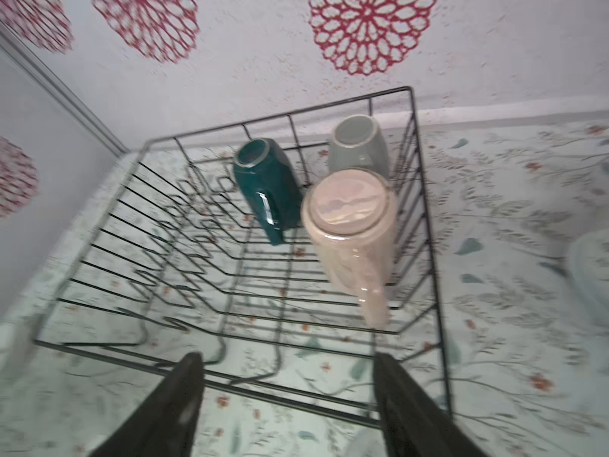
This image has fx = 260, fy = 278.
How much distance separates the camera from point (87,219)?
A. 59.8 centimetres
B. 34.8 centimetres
A
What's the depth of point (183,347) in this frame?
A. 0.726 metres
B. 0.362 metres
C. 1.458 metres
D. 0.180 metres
B
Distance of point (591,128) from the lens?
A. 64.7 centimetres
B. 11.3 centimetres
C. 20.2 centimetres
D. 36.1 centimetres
D
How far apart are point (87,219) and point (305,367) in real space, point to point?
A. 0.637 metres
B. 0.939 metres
A
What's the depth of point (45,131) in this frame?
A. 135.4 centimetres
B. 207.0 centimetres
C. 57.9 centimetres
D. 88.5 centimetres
C
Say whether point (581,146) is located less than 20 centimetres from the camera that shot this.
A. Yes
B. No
B
